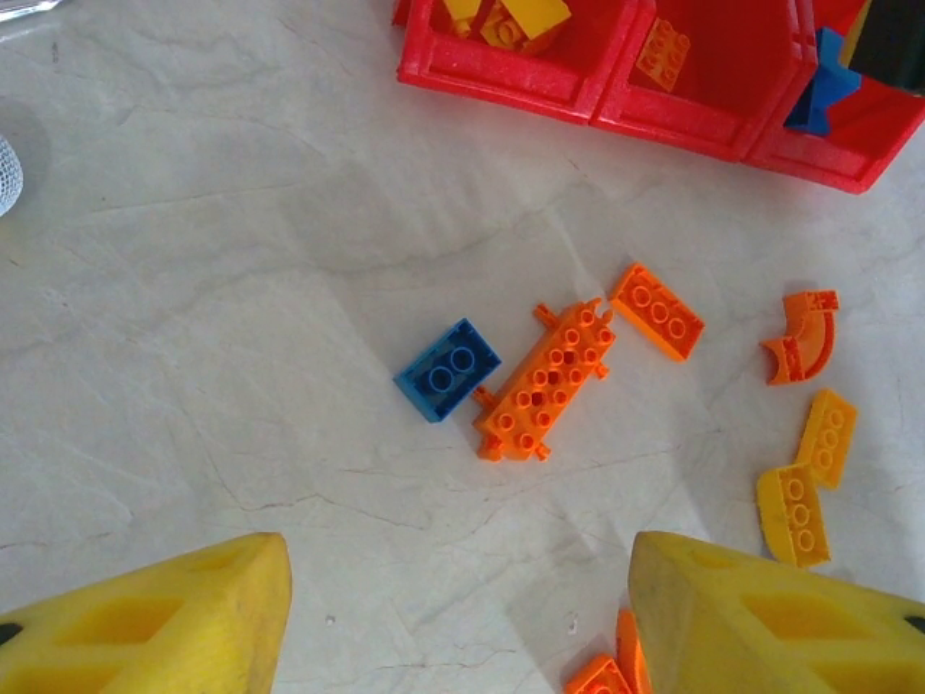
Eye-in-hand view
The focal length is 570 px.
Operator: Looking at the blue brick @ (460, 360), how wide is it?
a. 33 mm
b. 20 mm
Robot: a
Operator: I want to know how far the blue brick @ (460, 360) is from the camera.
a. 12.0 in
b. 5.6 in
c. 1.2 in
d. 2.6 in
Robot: a
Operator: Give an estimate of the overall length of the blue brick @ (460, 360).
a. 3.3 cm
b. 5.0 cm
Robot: b
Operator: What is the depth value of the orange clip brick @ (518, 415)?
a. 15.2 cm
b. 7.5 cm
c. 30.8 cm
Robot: c
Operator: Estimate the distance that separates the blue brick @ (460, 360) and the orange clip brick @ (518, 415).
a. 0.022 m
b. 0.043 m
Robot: b
